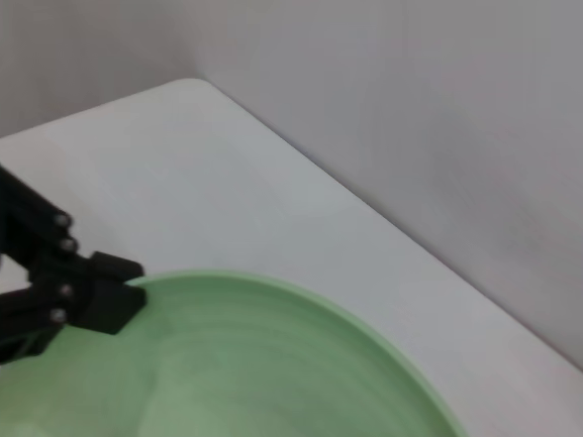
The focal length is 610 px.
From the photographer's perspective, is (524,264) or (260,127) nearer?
(524,264)

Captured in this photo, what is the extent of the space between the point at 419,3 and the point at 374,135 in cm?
12.4

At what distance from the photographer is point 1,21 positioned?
892 mm

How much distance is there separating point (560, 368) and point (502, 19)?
244mm

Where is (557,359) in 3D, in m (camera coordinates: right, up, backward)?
(0.189, -0.101, -0.437)

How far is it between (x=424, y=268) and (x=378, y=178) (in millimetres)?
86

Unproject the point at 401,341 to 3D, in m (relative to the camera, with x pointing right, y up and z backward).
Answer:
(0.079, -0.089, -0.441)

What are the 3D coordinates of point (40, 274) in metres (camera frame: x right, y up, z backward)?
(-0.089, -0.020, -0.221)

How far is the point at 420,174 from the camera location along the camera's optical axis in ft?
1.555

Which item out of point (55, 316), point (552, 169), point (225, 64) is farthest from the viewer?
point (225, 64)

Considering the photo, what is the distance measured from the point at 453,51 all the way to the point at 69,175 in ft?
1.178

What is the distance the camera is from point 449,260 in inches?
19.44

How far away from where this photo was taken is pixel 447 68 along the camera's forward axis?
404 millimetres

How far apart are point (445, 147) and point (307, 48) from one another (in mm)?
149

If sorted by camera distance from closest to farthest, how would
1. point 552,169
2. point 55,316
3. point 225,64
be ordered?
point 55,316 < point 552,169 < point 225,64

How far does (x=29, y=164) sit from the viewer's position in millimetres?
577

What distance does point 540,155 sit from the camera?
0.380 m

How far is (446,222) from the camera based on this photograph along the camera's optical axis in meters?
0.476

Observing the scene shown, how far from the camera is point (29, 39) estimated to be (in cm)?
92.6

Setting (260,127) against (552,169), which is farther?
(260,127)

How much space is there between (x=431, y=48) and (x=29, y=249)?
0.288 meters

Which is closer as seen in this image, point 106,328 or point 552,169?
point 106,328

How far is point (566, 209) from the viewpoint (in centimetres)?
38.4
